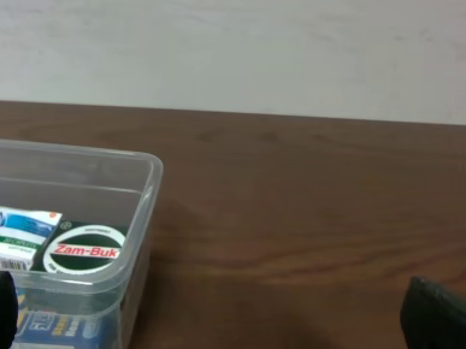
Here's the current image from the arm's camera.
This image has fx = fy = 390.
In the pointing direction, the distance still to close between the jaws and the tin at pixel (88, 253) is 147 millimetres.
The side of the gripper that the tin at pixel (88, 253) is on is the left.
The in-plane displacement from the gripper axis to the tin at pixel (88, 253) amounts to 84 millimetres left and 97 millimetres down.
